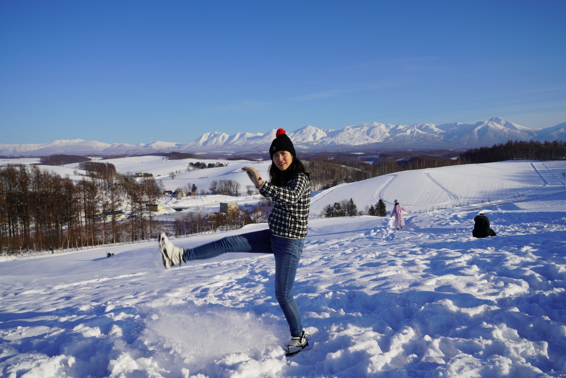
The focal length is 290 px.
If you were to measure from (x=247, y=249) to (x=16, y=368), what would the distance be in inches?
91.6

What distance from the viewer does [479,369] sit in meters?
2.37

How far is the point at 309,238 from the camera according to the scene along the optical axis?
14.4m

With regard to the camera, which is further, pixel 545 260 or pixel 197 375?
pixel 545 260

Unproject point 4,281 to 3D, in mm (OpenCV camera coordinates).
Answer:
(-9477, 3132, 9750)

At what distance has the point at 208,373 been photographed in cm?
260

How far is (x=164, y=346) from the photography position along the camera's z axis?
3053 millimetres

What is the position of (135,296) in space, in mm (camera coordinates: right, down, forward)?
(-2738, 1988, 5324)

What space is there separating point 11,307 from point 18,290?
11.1 feet

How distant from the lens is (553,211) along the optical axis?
1469 centimetres

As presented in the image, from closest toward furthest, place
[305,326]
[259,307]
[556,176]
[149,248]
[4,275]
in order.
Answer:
[305,326] < [259,307] < [4,275] < [149,248] < [556,176]

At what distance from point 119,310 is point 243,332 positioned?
2.23 meters

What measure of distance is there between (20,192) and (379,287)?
44107mm

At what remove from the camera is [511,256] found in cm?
549

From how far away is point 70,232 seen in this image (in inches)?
1312

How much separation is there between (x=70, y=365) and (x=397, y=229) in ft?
44.7

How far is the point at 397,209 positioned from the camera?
14367 mm

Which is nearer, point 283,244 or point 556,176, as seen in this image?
point 283,244

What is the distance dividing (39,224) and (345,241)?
38.7 m

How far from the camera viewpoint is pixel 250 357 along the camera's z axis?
9.25ft

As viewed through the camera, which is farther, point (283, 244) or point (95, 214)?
point (95, 214)

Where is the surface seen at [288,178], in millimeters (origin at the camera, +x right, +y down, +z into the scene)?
(59, -100, 2844)

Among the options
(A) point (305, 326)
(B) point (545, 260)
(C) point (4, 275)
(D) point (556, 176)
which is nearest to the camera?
(A) point (305, 326)
